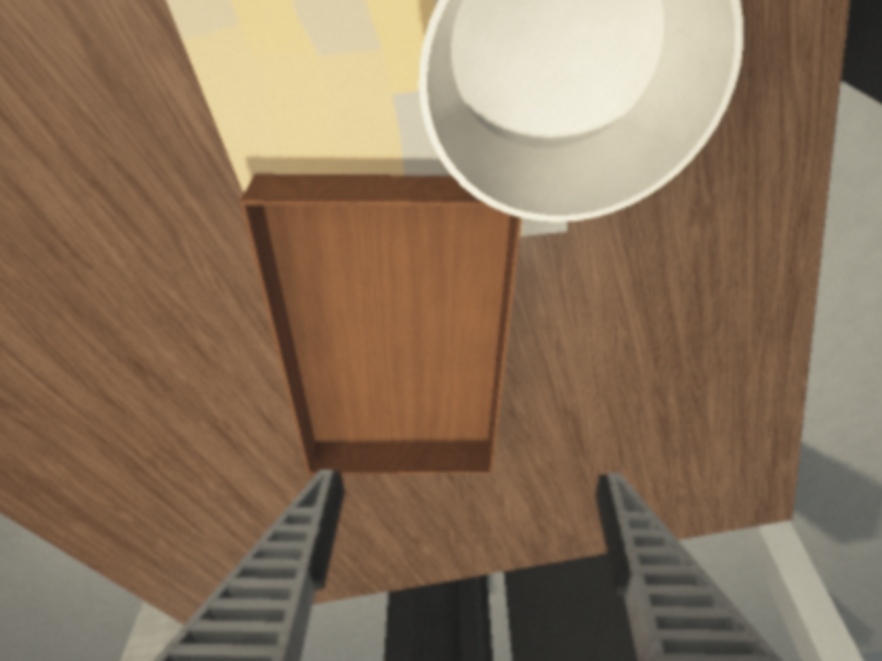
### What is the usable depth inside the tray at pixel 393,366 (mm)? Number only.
43

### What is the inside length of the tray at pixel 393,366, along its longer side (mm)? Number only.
380

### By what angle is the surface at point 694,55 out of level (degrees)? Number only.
76

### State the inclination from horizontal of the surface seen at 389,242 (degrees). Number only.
0

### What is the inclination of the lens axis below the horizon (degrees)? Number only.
46

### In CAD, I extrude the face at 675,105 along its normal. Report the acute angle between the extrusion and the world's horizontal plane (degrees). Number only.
14

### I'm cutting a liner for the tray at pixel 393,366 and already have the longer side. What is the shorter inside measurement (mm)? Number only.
222

